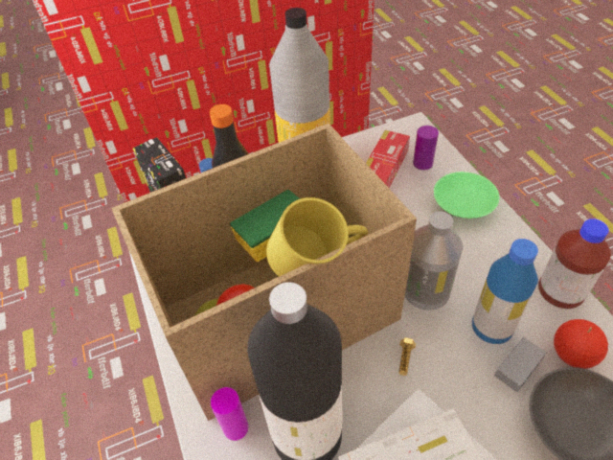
Looking at this photo, what's the depth of the bottle near column 298, row 376, in inches? A rough figure will do. Leave out the unit. 18
Looking at this photo, what's the depth of the cylinder near column 229, row 413, in inches? A rough figure will do. Leave out the unit. 24
Looking at this photo, what's the depth of the spot at column 109, row 242, in inches? A rough figure will do. Leave out the unit. 70
Looking at this photo, what's the depth of the spot at column 42, row 373, in inches? A rough figure will do. Leave out the unit. 58
Looking at this photo, what's the depth of the bowl near column 465, row 195, in inches? A rough figure will do. Leave out the unit. 36
Looking at this photo, what's the depth of the spot at column 514, row 220, in inches? A rough figure will do. Leave out the unit. 35
Given the spot at column 261, row 134 and the spot at column 324, row 169, return the one farther from the camera. spot at column 261, row 134
